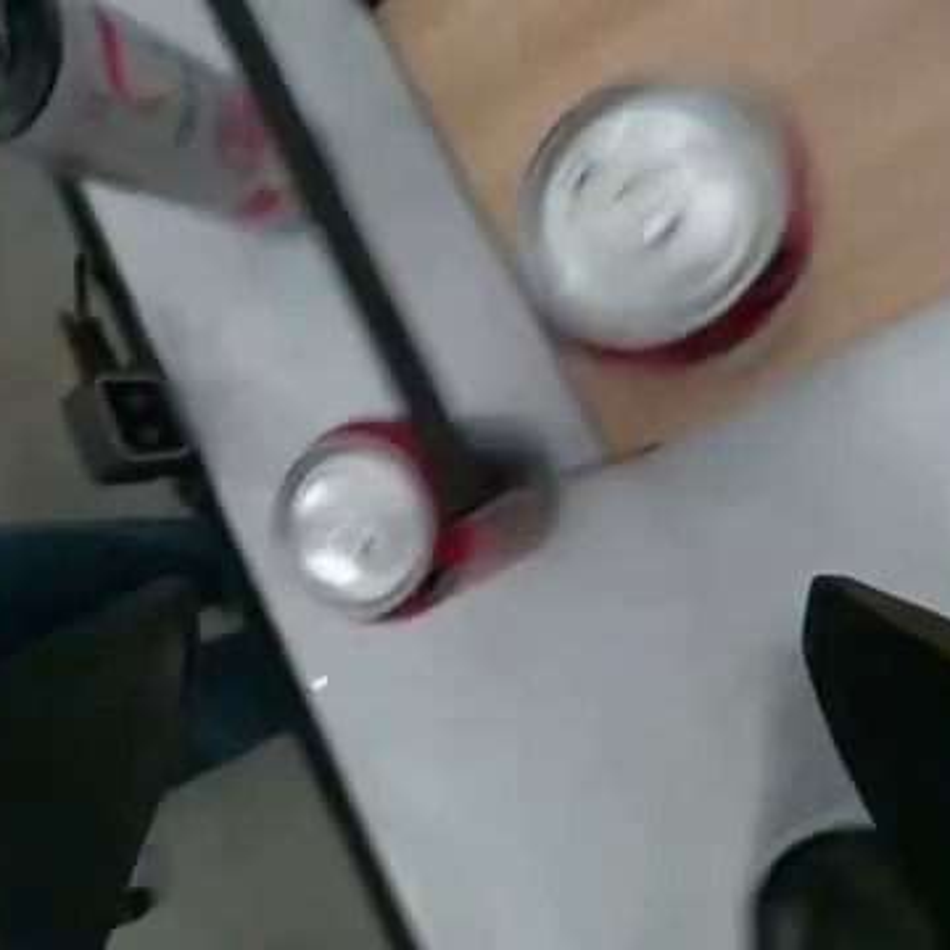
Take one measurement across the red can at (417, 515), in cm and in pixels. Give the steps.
Physical size ≈ 6.0 cm
Opposite edges: (367, 420), (457, 591)
Apparent size = √((457 − 367)² + (591 − 420)²) = 193 px
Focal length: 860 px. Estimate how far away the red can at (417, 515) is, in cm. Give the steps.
Distance = focal length × physical size / apparent size = 860 × 6.0 / 193 = 26.7 cm
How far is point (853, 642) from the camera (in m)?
0.097
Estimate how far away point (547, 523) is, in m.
0.352
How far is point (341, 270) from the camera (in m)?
0.185
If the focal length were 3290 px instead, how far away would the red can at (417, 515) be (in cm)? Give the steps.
Distance = focal length × physical size / apparent size = 3290 × 6.0 / 193 = 102.3 cm
